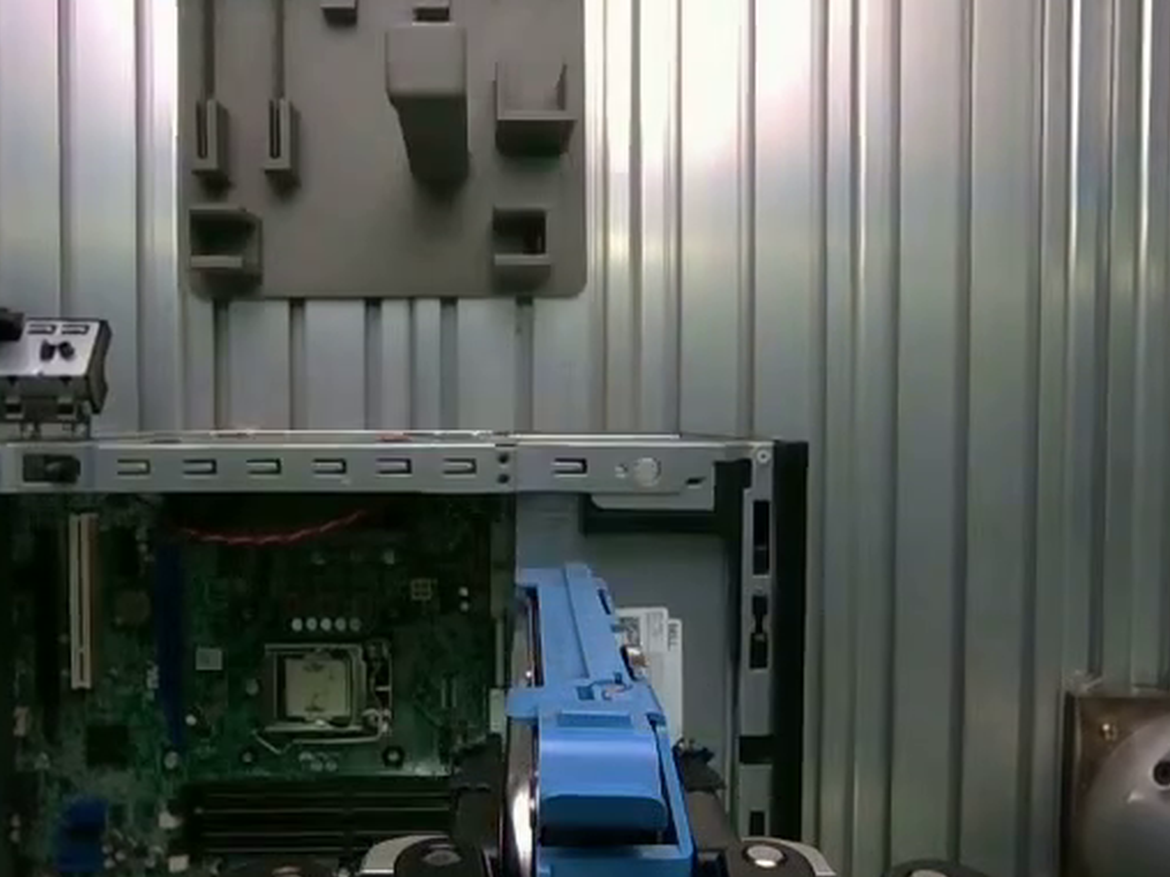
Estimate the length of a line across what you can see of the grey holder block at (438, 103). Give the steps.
Physical size ≈ 2.8 cm
Edge pixels: (393, 105), (466, 103)
Size in pixels = √((466 − 393)² + (105 − 103)²) = 73 px
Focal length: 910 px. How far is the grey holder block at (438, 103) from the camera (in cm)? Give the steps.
Depth = focal length × physical size ÷ size in pixels = 910 × 2.8 ÷ 73 = 34.9 cm
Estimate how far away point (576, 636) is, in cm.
19.4
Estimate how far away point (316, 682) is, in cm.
46.1
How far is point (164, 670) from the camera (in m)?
0.459
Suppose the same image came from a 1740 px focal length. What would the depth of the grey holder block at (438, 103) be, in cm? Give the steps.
Depth = focal length × physical size ÷ size in pixels = 1740 × 2.8 ÷ 73 = 66.7 cm
